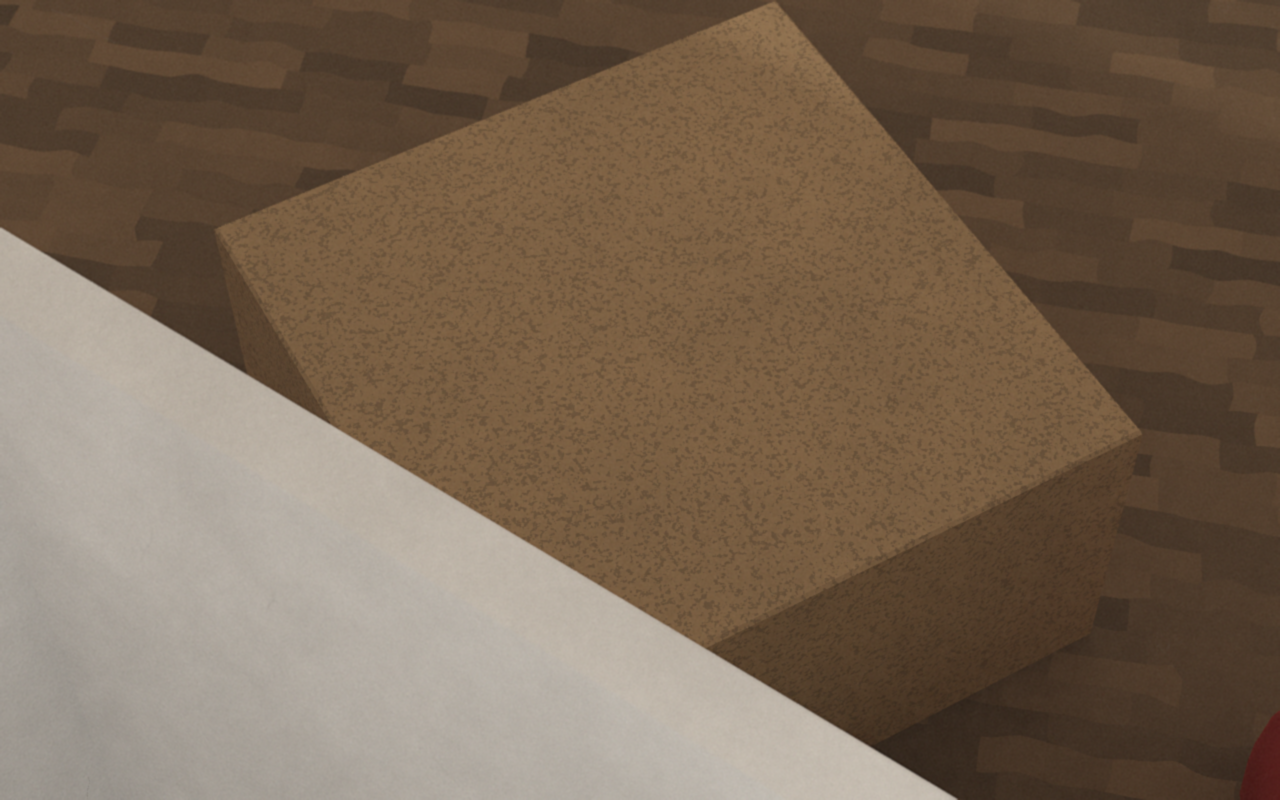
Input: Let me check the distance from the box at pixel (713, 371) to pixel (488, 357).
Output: 4.7 cm.
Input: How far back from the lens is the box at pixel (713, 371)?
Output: 50.8 cm.
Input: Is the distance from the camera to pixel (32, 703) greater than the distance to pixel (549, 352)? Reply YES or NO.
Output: NO.
